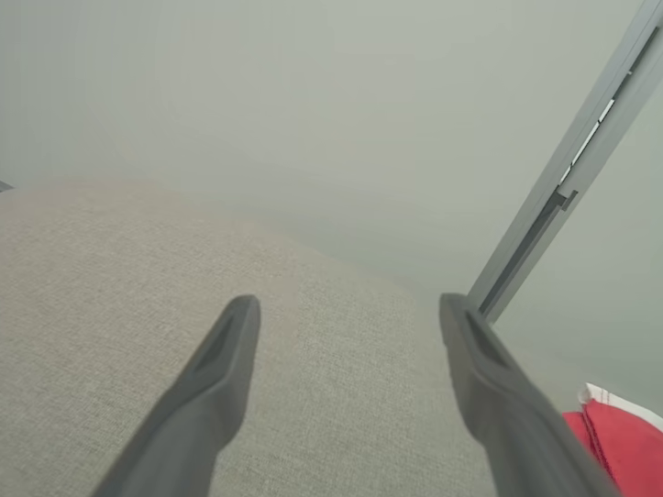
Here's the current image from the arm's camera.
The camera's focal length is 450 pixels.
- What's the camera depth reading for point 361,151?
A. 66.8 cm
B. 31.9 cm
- A
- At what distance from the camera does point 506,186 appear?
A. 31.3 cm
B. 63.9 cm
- B
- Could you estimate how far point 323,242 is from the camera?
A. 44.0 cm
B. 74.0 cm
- B
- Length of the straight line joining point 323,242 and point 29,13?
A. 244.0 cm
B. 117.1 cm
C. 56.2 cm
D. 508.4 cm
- C
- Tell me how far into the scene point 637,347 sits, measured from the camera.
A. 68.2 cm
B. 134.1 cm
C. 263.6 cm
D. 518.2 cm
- A
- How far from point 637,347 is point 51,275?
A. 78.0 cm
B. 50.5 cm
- A
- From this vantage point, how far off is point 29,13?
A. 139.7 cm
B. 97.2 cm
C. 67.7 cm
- C
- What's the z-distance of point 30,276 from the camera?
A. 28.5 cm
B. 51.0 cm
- A
